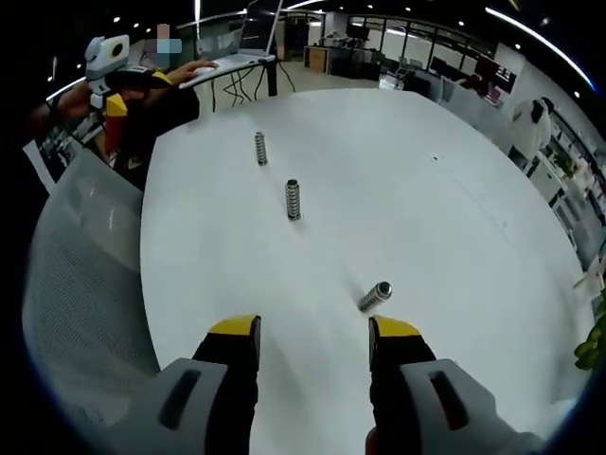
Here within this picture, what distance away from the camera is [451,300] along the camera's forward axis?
19.4 cm

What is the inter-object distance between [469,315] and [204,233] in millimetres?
363

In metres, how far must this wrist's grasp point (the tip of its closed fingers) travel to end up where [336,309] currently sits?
0.072

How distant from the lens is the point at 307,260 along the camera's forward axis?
0.223m

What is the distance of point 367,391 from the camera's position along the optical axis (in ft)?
0.465

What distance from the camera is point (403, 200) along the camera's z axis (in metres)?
0.284

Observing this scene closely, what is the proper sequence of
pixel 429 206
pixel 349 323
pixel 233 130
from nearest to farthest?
pixel 349 323
pixel 429 206
pixel 233 130

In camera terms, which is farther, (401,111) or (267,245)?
(401,111)

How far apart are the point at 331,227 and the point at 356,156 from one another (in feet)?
0.563

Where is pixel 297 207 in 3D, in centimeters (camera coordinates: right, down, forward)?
(-1.5, -2.9, 23.5)

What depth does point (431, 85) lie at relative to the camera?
9.113ft

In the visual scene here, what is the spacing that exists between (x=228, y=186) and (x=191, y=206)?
6.6cm

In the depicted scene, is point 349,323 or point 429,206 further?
point 429,206

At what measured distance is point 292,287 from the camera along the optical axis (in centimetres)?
20.4

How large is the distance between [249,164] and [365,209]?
0.205m

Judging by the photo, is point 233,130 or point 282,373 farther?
point 233,130

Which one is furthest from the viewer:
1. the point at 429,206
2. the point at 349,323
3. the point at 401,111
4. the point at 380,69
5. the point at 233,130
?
the point at 380,69

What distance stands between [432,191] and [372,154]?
0.132 m

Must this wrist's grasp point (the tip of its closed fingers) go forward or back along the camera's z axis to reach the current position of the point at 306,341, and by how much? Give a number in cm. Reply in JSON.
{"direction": "forward", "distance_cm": 4.7}

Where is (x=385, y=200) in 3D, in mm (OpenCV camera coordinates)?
(112, -47, 282)

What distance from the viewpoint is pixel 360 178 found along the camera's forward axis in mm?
306

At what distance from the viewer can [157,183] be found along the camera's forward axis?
0.976 feet

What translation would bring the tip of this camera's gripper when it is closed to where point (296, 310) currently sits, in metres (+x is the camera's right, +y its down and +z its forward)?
(-0.018, 0.017, 0.065)

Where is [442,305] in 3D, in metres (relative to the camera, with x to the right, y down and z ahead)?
(0.158, 0.088, 0.191)

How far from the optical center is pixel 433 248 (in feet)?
0.774

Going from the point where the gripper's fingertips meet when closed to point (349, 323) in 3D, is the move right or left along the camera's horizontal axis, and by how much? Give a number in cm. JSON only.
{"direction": "right", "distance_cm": 3.5}

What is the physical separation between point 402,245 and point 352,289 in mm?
91
